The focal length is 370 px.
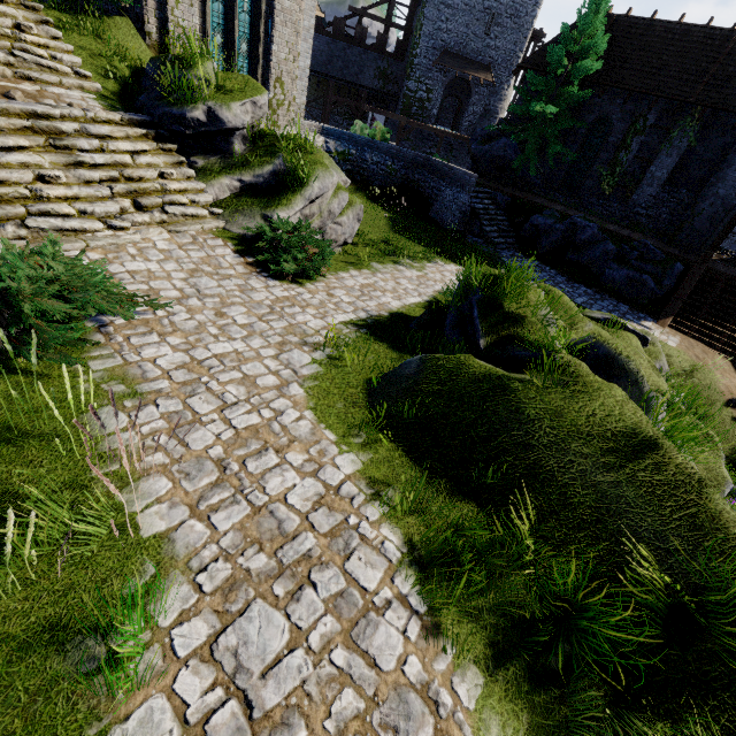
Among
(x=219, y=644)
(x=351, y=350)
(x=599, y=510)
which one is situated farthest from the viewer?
(x=351, y=350)

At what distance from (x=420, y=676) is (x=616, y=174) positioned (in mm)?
26631

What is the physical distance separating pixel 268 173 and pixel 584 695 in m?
11.1

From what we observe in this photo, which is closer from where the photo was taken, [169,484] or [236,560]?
[236,560]

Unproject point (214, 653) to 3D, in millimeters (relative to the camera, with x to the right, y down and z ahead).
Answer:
(-1118, 2081, 2680)

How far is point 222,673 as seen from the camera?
261 centimetres

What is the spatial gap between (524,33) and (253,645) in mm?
46167

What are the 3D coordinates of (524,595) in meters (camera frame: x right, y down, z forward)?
(1.56, 2.26, 3.66)

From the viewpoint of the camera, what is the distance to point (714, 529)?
3734 millimetres

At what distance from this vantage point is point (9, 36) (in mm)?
8023

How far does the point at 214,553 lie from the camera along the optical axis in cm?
322

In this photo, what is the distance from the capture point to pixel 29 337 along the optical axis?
4.14m

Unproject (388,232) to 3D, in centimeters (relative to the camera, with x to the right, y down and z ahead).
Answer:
(86, -579, 1577)

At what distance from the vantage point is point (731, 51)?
17.9m

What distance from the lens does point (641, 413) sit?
484 cm

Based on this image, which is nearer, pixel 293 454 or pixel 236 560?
pixel 236 560

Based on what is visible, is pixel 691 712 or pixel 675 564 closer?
pixel 691 712

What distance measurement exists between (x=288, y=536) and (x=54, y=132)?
8.93 m

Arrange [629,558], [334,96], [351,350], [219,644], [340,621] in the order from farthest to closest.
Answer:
1. [334,96]
2. [351,350]
3. [629,558]
4. [340,621]
5. [219,644]

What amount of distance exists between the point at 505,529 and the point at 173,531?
3373 mm

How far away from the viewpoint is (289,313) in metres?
7.21

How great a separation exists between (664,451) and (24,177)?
34.8 ft

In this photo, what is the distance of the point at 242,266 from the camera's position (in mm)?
8203
